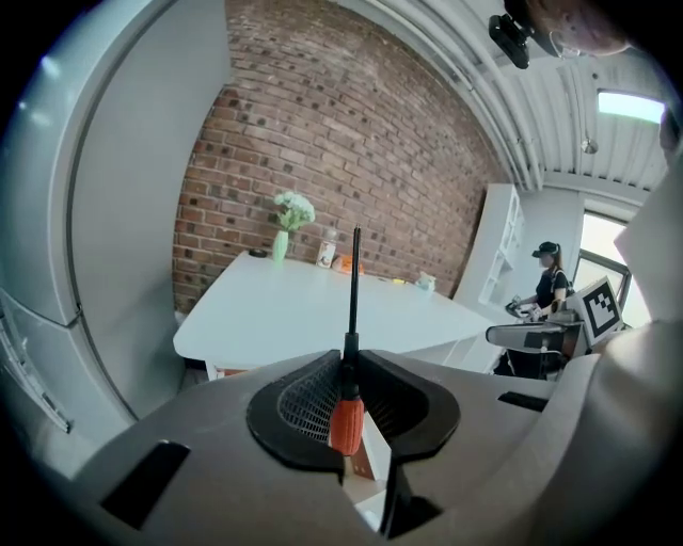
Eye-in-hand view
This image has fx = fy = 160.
Input: Find the orange-handled screwdriver. Give the pixel, then the depth in millimetres. Don't guess: give 'none' if it isn't shown.
Output: (346, 419), 96 mm
